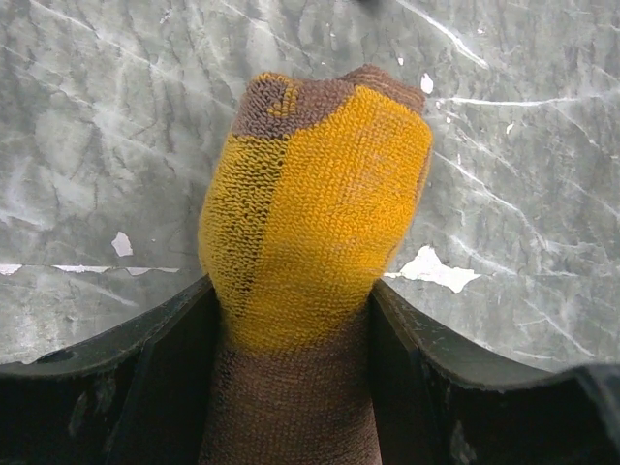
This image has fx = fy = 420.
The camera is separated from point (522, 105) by 196 millimeters.
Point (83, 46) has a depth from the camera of 147 millimeters.
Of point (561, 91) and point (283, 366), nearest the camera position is point (283, 366).
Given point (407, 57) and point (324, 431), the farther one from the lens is point (407, 57).
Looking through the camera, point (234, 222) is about 110 millimeters away.
